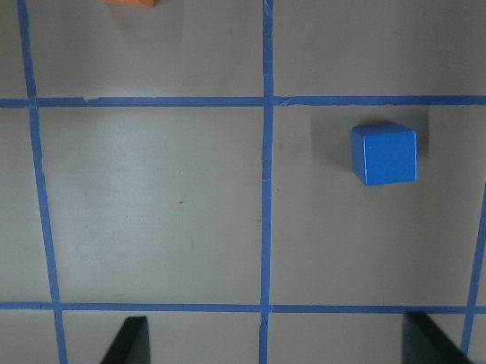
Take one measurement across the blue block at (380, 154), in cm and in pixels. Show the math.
Physical size ≈ 6.0 cm
Endpoints: (352, 155), (416, 153)
Apparent size = √((416 − 352)² + (155 − 153)²) = 64 px
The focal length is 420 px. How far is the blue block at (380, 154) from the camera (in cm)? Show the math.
Distance = focal length × physical size / apparent size = 420 × 6.0 / 64 = 39.4 cm
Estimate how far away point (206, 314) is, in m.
0.494
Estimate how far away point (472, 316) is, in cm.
48.6
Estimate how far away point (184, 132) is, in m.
0.438
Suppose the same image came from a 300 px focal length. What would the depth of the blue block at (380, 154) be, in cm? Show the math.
Distance = focal length × physical size / apparent size = 300 × 6.0 / 64 = 28.1 cm
